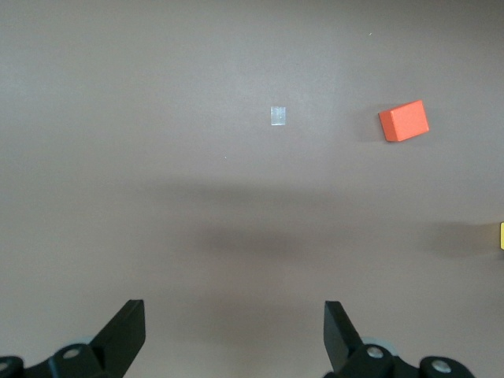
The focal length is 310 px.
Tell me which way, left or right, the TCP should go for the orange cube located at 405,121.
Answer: Right
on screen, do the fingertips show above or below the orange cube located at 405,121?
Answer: Below
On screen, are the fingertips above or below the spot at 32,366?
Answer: Above
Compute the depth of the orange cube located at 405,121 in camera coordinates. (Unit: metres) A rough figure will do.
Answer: 0.46 m
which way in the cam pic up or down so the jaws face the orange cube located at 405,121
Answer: Up
